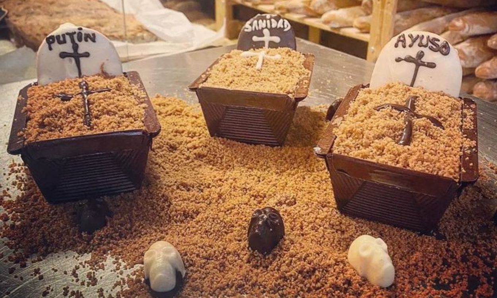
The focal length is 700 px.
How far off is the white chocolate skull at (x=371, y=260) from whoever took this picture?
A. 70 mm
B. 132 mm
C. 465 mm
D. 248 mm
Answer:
C. 465 mm
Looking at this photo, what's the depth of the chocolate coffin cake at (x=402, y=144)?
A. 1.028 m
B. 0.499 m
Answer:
B. 0.499 m
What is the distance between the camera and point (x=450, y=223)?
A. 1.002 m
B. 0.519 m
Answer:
B. 0.519 m
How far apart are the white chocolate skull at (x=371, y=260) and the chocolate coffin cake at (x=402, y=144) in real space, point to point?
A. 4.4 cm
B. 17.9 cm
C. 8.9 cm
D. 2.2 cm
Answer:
C. 8.9 cm
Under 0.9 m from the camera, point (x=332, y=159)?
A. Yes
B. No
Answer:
A. Yes
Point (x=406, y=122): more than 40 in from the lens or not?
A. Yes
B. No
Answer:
B. No
